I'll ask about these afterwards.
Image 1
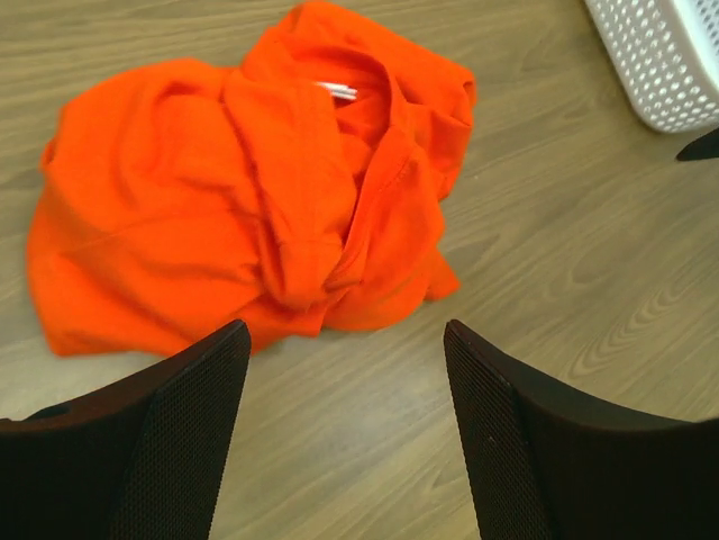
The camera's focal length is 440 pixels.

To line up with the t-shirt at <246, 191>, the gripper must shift left.
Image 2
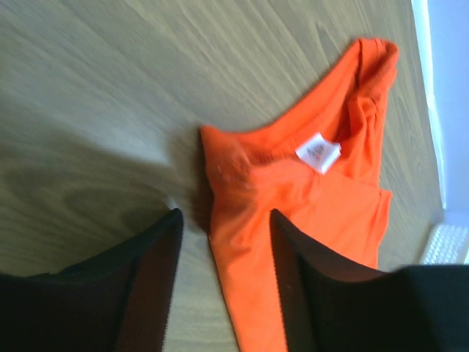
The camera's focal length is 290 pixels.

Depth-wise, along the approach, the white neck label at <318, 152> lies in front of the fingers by 6.4 cm.
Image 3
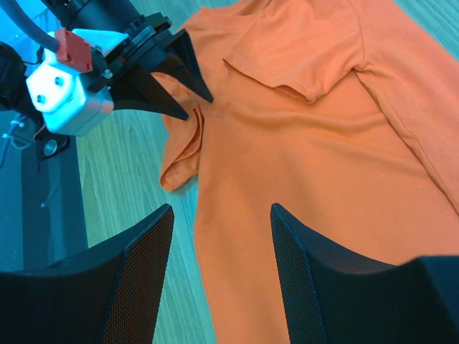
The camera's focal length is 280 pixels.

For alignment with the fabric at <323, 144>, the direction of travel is right.
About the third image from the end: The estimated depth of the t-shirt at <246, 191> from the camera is 22.8 cm.
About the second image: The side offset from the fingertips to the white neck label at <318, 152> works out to 6.5 cm right.
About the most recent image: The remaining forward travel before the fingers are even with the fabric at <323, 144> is 15.5 cm.
